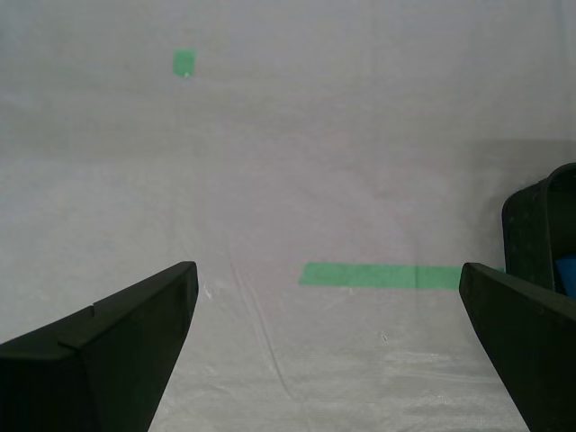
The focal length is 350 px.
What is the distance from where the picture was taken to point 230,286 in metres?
0.288

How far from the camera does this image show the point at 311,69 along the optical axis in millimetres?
314

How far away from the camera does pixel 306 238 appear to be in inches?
11.59

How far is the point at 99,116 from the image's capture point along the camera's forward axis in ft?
0.998

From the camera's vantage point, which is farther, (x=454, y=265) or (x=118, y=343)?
(x=454, y=265)

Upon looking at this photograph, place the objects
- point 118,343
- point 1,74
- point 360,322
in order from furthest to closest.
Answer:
point 1,74, point 360,322, point 118,343

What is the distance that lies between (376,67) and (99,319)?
0.313 m

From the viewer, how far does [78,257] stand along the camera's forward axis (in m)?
0.288

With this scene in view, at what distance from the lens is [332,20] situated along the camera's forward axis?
320 mm

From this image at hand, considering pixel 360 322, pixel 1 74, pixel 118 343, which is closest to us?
pixel 118 343

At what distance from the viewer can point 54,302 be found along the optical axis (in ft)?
0.926

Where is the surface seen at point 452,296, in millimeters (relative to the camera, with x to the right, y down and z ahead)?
(129, 63, 290)

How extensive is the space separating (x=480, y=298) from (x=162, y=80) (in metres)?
0.309

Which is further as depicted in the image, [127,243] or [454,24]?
[454,24]

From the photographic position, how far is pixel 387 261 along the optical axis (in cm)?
29.3

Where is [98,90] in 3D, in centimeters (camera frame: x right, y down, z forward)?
(-17.3, -11.4, 30.7)

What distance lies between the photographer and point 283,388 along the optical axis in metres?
0.276

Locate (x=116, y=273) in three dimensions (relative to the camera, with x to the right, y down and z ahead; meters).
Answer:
(-0.146, 0.044, 0.287)

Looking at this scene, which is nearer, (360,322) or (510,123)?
(360,322)

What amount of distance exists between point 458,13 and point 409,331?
0.290m

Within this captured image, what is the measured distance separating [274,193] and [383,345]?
153 mm

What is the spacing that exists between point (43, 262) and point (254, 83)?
23.2 centimetres

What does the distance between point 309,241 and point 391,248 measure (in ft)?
0.225
